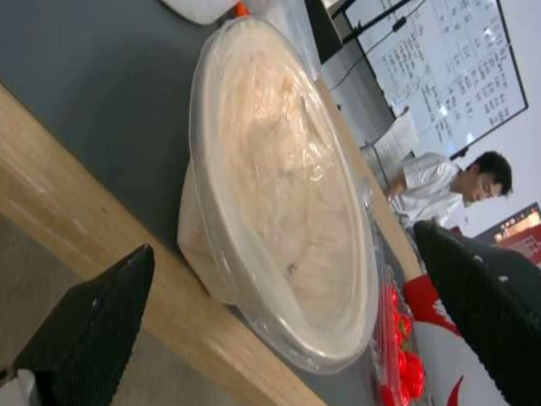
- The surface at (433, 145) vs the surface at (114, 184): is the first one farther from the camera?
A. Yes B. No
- A
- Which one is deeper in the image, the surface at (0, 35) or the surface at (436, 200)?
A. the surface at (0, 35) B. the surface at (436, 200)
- B
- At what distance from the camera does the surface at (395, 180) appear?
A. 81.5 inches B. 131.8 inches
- A
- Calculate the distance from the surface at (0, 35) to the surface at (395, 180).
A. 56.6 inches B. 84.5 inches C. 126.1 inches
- B
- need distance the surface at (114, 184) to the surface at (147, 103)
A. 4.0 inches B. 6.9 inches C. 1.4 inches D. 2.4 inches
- D
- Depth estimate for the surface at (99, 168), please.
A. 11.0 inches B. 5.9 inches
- B
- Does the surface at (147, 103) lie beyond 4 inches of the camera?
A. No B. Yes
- B
